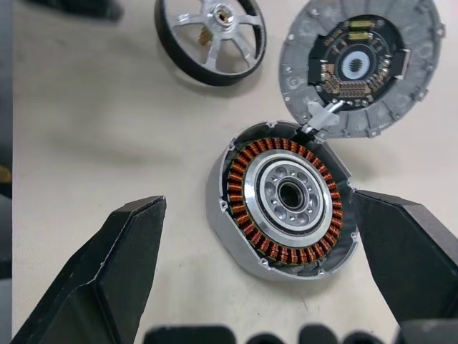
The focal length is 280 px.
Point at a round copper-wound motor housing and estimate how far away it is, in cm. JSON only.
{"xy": [280, 213], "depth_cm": 16.1}
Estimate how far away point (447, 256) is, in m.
0.061
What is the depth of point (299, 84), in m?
0.172
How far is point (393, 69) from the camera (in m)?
0.167
